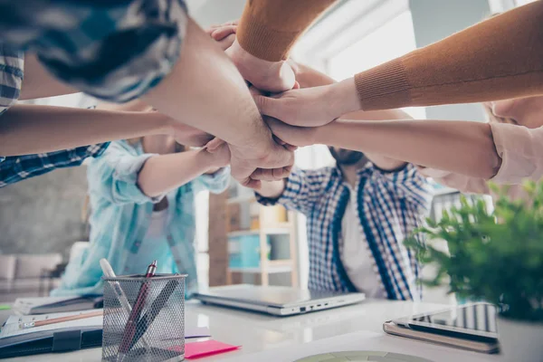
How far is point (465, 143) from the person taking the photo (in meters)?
0.63

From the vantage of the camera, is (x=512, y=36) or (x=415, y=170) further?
(x=415, y=170)

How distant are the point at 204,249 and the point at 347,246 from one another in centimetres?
373

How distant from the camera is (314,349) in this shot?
448 millimetres

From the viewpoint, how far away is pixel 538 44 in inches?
18.6

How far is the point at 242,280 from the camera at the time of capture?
352cm

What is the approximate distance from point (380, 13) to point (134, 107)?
6.40 feet

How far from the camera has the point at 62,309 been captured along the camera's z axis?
750 millimetres

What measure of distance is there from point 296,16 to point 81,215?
625cm

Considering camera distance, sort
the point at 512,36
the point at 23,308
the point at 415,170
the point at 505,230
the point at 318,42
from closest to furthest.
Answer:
the point at 505,230, the point at 512,36, the point at 23,308, the point at 415,170, the point at 318,42

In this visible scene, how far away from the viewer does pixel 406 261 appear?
1072 mm

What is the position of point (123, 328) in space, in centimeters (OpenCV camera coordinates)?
(-18, 18, 43)

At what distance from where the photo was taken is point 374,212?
1.09 meters

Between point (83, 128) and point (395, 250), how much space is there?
894 mm

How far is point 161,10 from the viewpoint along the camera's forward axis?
0.26 metres

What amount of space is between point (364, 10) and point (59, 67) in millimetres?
2435

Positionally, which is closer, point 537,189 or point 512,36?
point 537,189

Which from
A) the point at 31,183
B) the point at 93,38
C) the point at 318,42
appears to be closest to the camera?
the point at 93,38

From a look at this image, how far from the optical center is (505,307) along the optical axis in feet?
1.07

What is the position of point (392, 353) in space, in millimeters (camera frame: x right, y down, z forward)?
(146, 208, 413)

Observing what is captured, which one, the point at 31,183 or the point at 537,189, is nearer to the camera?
the point at 537,189

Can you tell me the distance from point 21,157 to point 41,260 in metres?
5.56

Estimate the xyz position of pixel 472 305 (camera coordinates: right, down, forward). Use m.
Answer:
(0.40, 0.25, 0.68)
